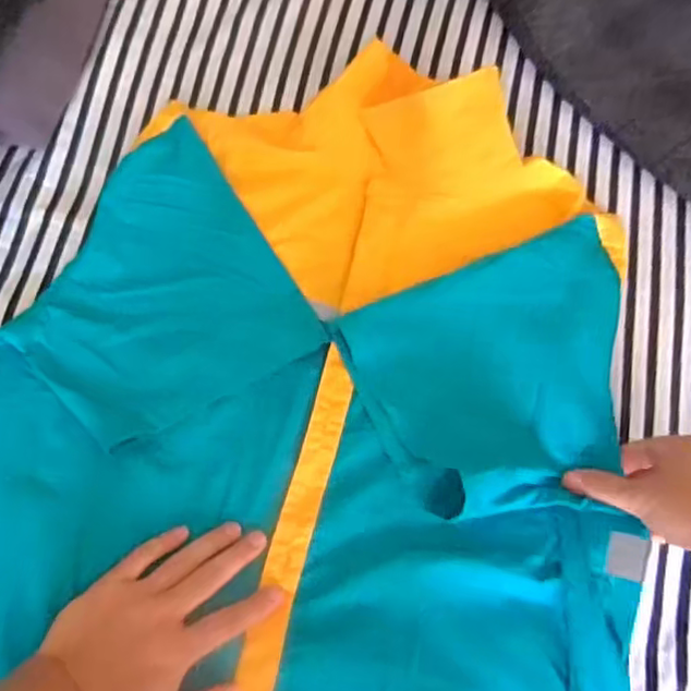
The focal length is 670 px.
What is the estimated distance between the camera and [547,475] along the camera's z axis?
541mm

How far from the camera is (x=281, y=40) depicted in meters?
0.667

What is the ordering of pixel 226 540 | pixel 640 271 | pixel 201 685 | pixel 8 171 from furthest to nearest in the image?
pixel 640 271
pixel 8 171
pixel 226 540
pixel 201 685

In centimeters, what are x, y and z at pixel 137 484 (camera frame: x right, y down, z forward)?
(-15.9, 10.7, 48.2)

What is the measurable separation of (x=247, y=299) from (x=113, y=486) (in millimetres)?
191

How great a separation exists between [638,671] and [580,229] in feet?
1.137

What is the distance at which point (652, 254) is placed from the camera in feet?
2.141

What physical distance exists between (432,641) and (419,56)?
1.731ft

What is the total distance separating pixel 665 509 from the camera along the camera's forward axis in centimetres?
48.7

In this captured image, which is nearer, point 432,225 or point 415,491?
point 415,491

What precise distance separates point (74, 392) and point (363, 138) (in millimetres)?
338

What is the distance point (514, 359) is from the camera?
56.2cm

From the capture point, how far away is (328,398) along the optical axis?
53.9cm

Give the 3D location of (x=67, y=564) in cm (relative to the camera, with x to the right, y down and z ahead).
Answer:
(-20.6, 16.3, 45.5)

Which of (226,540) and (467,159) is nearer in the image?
(226,540)

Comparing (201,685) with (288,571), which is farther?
(288,571)

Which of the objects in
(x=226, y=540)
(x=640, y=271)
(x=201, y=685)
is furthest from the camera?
(x=640, y=271)

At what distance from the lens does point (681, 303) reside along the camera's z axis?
0.637m

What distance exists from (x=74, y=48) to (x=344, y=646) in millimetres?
584

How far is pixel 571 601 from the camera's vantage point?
0.513m

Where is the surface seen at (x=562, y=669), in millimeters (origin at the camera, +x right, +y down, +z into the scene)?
(147, 231, 497)

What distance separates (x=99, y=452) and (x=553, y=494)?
0.347 metres

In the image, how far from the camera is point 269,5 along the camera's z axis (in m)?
0.674
